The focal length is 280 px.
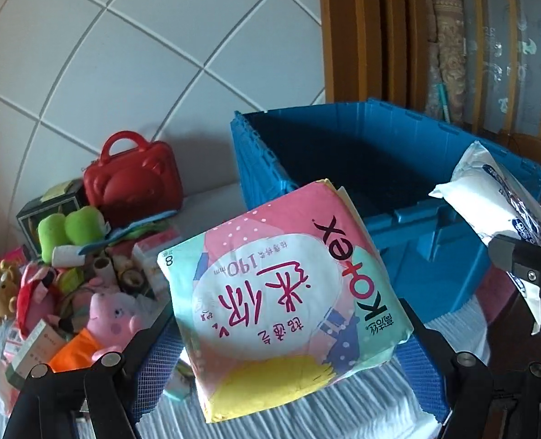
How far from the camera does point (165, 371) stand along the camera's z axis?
0.276ft

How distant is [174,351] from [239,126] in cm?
52.8

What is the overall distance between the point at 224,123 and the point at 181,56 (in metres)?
0.287

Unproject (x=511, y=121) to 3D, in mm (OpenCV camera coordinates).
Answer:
(1178, -498, 950)

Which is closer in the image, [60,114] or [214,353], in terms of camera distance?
[214,353]

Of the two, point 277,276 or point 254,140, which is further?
point 254,140

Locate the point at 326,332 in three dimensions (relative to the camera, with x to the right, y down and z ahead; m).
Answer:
(0.018, 0.036, 0.084)

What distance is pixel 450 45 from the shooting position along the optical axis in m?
0.930

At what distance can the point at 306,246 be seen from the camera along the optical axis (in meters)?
0.097

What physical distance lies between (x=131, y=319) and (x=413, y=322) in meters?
0.427

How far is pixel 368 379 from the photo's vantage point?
36.8 centimetres

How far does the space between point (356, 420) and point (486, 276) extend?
85.9 cm

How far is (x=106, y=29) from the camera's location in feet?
2.039

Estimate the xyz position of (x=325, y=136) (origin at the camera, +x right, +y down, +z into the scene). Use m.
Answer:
(0.151, -0.233, 0.754)

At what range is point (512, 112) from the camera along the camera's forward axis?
930 mm

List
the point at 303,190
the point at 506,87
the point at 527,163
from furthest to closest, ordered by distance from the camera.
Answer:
the point at 506,87, the point at 527,163, the point at 303,190

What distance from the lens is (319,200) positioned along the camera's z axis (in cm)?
10.5

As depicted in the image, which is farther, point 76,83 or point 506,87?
point 506,87

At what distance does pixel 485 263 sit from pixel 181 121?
92.5cm

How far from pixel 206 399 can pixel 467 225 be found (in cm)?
30.8

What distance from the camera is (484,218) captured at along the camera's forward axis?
4.46 inches

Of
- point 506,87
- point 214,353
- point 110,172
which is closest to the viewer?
point 214,353

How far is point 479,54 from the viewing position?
96.6 cm
